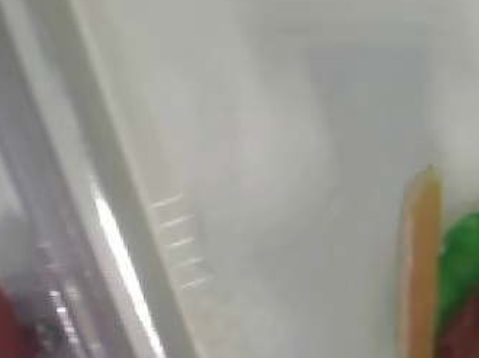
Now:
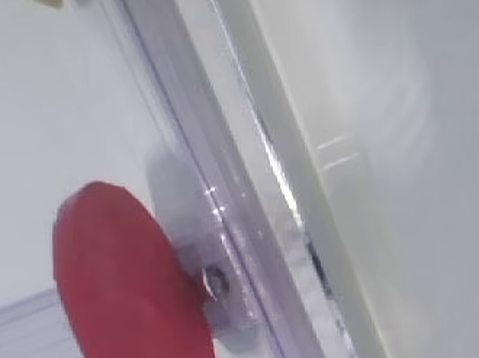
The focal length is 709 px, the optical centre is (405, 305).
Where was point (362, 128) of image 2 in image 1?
[195, 196]
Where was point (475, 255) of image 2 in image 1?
[299, 312]
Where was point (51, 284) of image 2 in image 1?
out of view
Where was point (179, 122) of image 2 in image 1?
[16, 183]
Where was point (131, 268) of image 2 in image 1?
out of view
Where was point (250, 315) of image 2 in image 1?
out of view
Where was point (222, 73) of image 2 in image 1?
[61, 142]
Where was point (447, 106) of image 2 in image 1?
[274, 181]
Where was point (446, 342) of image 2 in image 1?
out of view
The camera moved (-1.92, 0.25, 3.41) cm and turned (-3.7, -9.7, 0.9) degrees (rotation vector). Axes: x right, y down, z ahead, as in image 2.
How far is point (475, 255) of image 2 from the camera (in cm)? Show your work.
Match in image 1: (299, 312)
Lens distortion: small
Corrected for the turn = (299, 312) rotated by (3.7, 9.7, -0.9) degrees = (420, 267)
Parallax in x = 420 - 475 = -55 px
Pixels from centre = 420 - 405 = 15 px
Depth = (focal length * move right - pixels from centre * move ahead) / parallax = (709 * (-1.92) - 15 * 3.41) / (-55) = (-1361.28 - 51.15) / (-55) = -1412.43 / (-55) = 25.7 cm
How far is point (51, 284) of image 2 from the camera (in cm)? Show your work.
Match in image 1: out of view, so can't triangulate
Depth ~ 25.5 cm
